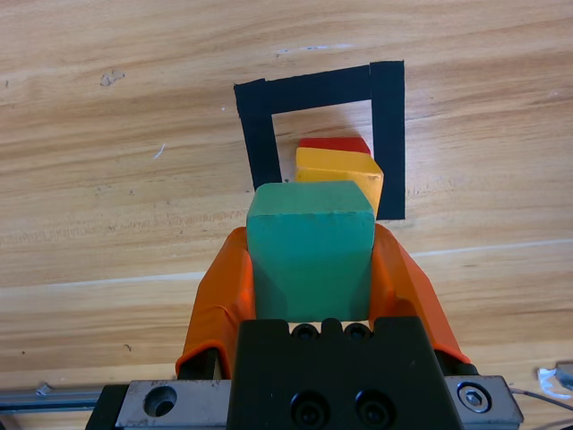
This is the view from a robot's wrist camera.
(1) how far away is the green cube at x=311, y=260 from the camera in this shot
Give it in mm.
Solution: It's roughly 121 millimetres from the lens.
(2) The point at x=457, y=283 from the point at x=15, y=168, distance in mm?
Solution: It comes to 333 millimetres.
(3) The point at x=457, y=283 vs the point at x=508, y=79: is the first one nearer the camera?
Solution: nope
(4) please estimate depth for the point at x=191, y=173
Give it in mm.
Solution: About 242 millimetres.
